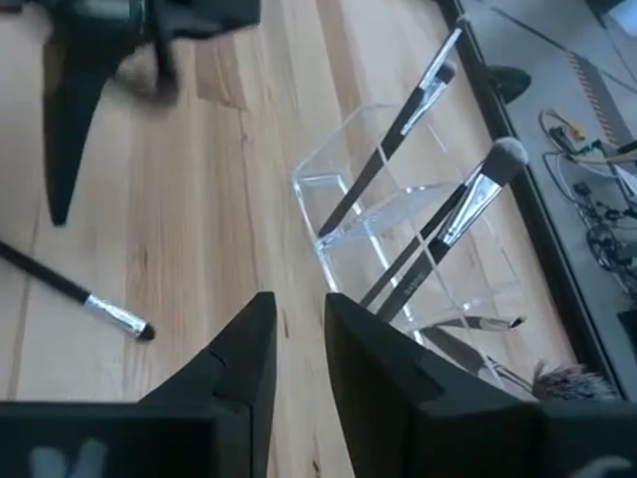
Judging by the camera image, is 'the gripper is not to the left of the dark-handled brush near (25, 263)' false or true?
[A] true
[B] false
[A] true
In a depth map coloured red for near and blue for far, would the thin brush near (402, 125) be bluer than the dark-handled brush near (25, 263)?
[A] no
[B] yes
[B] yes
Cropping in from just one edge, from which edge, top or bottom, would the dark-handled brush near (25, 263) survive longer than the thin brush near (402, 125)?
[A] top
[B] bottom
[A] top
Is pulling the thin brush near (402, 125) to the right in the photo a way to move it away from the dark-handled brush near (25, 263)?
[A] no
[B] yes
[B] yes
